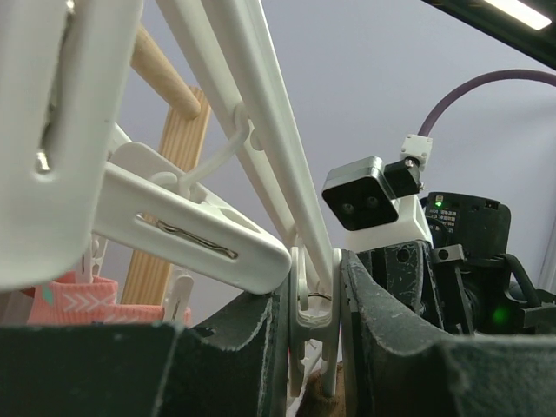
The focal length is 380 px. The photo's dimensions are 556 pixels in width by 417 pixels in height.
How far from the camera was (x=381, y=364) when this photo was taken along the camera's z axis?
60 mm

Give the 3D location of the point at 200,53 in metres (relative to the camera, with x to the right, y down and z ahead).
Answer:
(-0.016, -0.033, 0.082)

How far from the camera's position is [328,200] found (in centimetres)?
24.6

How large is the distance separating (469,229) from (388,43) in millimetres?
495

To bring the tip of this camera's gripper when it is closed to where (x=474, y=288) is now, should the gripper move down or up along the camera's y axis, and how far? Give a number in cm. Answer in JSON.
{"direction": "down", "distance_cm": 4.8}

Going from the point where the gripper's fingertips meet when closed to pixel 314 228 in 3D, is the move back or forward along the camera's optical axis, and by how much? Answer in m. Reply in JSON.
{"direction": "back", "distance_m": 0.032}

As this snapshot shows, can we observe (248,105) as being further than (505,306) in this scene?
No

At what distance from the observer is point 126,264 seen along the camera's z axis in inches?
24.17

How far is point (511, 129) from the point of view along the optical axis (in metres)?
0.700

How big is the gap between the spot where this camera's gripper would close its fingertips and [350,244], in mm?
118

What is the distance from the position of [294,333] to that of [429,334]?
6.0 centimetres

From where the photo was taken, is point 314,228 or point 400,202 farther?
point 400,202

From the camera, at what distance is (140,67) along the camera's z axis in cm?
31.6

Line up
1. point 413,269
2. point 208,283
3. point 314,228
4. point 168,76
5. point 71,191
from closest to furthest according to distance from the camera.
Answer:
point 71,191 < point 314,228 < point 413,269 < point 168,76 < point 208,283

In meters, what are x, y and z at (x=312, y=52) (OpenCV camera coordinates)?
(0.060, -0.269, 0.642)

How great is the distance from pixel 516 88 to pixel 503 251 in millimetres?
568

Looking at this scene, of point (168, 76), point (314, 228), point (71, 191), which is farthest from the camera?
point (168, 76)

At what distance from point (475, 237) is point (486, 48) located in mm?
581

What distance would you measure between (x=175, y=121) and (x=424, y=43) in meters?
0.488

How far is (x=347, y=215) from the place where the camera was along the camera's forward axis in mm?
251

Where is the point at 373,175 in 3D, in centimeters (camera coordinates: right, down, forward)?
(5.9, -2.1, 22.6)

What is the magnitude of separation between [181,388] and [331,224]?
0.632 m

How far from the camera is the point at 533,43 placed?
2030mm

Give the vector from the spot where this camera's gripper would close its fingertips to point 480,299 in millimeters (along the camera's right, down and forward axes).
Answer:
(154, 56, 148)

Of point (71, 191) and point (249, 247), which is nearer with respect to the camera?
point (71, 191)

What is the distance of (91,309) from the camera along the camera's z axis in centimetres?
33.3

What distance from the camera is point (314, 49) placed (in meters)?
0.642
